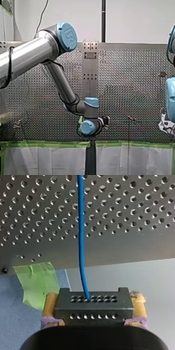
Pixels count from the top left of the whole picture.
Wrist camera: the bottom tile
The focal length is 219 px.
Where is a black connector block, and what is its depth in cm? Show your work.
Position in the image: (91, 308)
Opposite edges: (54, 306), (132, 306)
Apparent span = 132 - 54 = 78 px
Actual span ≈ 3.9 cm
Depth = focal length · actual span / apparent span = 219 · 3.9 / 78 = 11.0 cm
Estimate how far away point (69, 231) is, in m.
0.338
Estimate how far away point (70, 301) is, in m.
0.115
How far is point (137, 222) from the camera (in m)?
0.324
